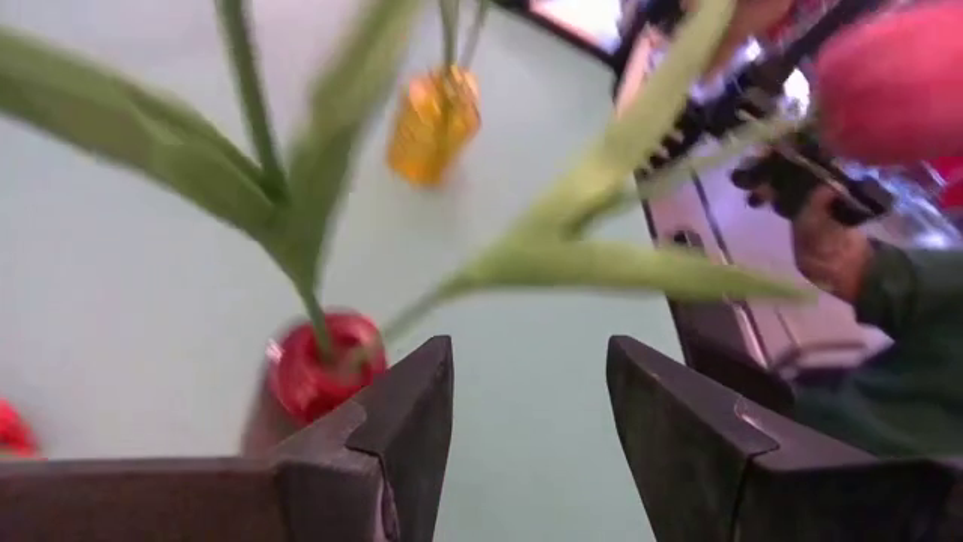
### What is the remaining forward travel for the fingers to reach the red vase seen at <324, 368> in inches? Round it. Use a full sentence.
The forward distance from the fingertips along the approach axis to the red vase seen at <324, 368> is 3 inches.

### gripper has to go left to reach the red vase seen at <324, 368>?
yes

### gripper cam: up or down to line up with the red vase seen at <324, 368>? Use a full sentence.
To aim directly at the red vase seen at <324, 368>, the end effector must shift, in its own camera frame, down.

